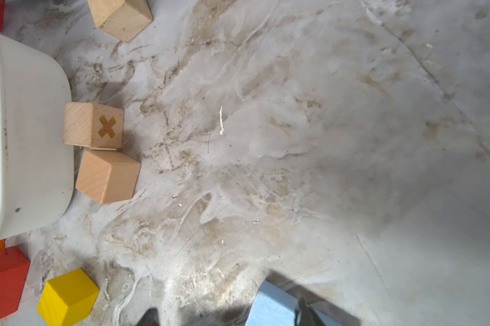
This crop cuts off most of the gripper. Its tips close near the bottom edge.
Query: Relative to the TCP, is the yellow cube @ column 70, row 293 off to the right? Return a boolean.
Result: False
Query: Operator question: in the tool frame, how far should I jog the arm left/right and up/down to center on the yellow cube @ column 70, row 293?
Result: 129 mm to the left and 93 mm down
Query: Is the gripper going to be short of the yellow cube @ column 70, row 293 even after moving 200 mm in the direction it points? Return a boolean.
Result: False
